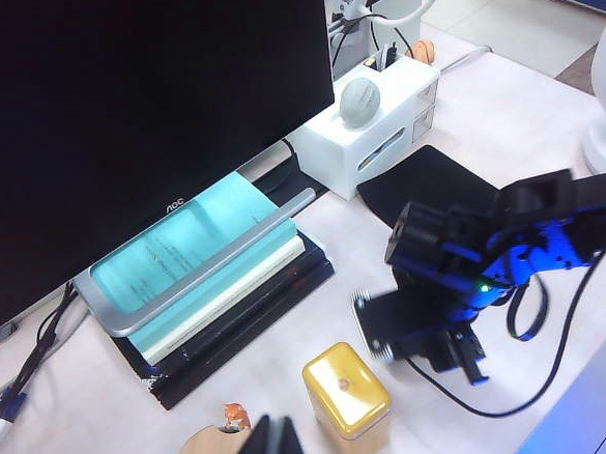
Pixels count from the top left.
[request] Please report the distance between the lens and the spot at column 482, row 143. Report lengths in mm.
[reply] 825 millimeters
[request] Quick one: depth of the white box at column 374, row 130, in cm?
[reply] 71 centimeters
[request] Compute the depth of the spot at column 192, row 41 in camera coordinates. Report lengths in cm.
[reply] 46 centimeters
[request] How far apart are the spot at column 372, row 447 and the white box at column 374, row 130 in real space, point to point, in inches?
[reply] 17 inches
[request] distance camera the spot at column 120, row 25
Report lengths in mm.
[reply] 412 millimeters
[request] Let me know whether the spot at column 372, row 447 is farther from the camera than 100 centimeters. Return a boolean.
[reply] false
